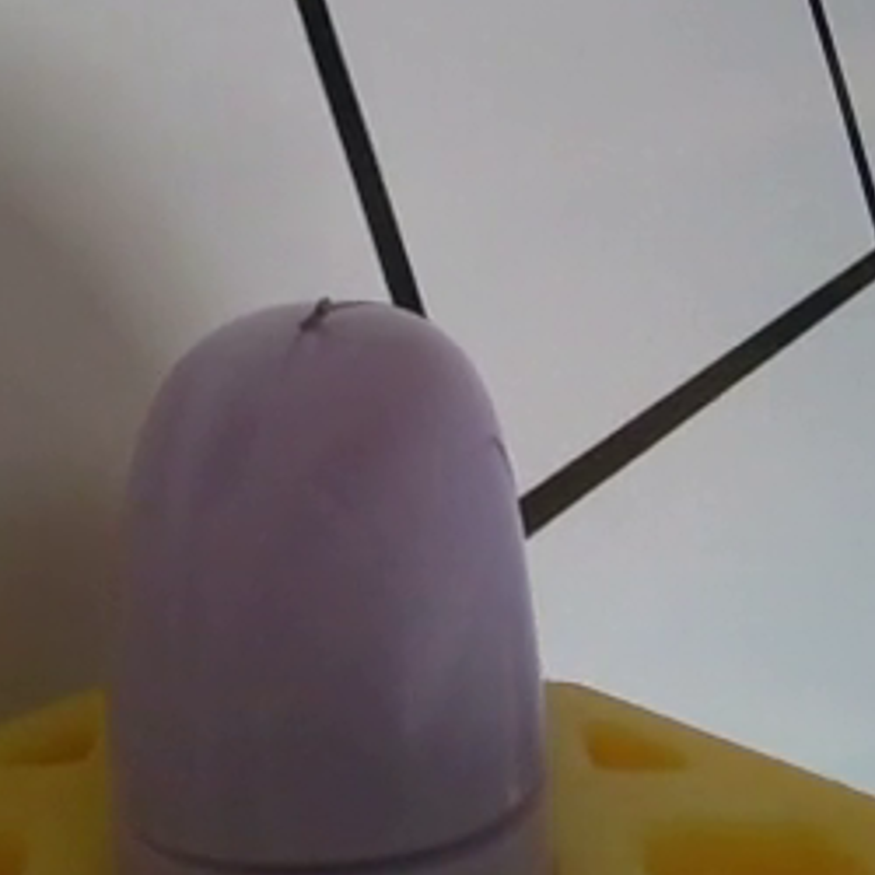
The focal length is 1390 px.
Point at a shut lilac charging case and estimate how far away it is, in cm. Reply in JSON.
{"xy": [334, 659], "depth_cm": 5.9}
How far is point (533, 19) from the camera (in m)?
0.151
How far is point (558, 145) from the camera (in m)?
0.150
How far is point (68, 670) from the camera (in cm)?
9.9
